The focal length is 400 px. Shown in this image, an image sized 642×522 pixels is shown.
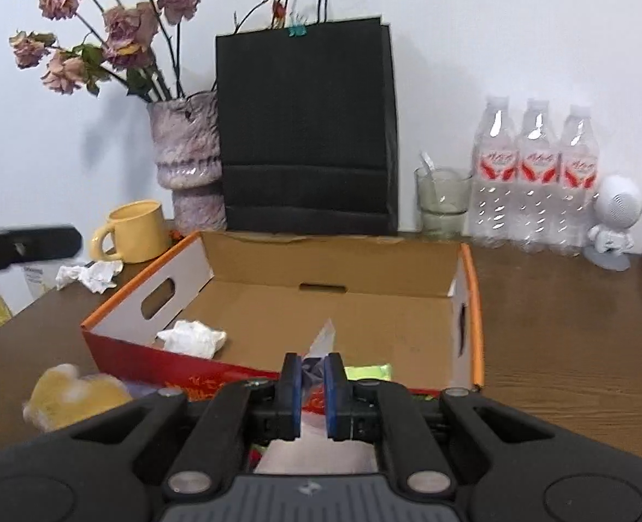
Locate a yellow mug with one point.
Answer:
[136,231]

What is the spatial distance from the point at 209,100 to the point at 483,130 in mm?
419

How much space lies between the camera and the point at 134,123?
757mm

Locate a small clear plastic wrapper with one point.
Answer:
(322, 343)

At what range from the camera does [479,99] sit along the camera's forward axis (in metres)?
0.543

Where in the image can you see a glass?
[441, 198]

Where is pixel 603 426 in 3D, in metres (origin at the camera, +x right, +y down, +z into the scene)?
(0.241, 0.139, 0.263)

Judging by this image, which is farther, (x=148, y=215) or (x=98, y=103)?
(x=98, y=103)

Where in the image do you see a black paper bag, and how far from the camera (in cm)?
[308, 130], 53.6 cm

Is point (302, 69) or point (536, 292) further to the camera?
point (302, 69)

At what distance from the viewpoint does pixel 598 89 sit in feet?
1.526

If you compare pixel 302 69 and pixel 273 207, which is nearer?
pixel 302 69

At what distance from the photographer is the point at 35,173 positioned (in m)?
0.930

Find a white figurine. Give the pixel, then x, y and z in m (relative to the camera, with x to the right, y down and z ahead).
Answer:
(613,223), at (0.432, -0.057, 0.487)

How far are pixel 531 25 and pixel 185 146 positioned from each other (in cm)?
56.2

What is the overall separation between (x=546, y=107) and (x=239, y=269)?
1.584 feet

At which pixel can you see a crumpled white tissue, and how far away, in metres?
(193, 338), 0.374 metres

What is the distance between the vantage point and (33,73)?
0.786 meters

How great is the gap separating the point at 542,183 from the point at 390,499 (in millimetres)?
570

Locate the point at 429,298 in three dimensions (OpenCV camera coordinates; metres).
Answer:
(0.127, 0.044, 0.462)

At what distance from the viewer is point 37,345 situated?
1.365ft

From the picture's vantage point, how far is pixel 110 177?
2.757 ft

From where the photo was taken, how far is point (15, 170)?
963mm
